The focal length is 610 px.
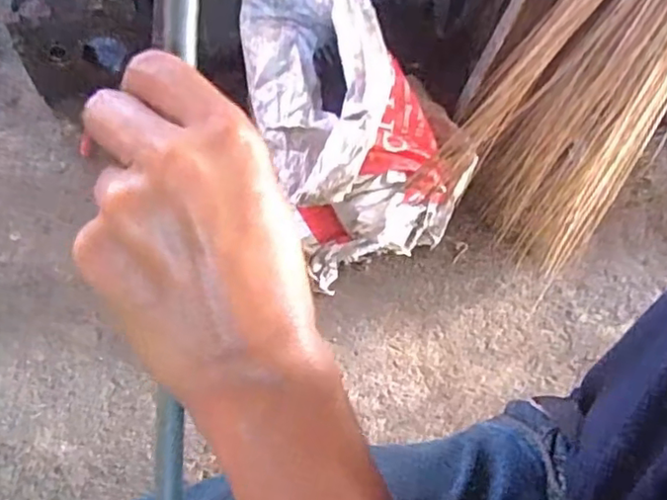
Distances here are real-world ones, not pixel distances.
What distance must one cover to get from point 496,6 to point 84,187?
767mm

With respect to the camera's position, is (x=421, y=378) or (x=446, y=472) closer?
(x=446, y=472)

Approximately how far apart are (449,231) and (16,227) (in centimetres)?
66.5

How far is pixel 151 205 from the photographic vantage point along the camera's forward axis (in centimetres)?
18.5

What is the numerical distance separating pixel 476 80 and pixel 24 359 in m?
0.76

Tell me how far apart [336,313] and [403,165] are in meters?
0.21

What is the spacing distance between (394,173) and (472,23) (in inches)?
19.63

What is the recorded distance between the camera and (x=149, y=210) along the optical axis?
185mm

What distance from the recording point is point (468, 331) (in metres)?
0.85

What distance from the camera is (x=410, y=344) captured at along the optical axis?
0.83 m

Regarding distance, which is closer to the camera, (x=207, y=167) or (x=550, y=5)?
(x=207, y=167)

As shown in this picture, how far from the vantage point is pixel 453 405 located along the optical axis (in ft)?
2.56

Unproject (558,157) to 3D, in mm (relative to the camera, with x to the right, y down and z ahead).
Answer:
(311, -124, 905)

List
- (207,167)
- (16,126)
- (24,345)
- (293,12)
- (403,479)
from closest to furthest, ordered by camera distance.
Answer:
(207,167)
(403,479)
(24,345)
(293,12)
(16,126)

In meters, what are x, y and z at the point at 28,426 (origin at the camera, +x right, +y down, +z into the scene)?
(-0.398, 0.229, 0.734)

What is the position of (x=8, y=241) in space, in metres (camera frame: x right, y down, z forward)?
(-0.502, -0.014, 0.897)

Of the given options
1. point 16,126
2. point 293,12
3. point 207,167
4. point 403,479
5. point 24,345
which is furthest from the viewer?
point 16,126

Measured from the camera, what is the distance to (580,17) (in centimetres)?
83.3

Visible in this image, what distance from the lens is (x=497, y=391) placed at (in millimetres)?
794

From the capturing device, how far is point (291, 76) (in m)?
0.85

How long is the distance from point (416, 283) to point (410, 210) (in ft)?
0.37

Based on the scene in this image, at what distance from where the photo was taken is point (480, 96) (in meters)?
0.92

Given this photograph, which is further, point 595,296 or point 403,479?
point 595,296
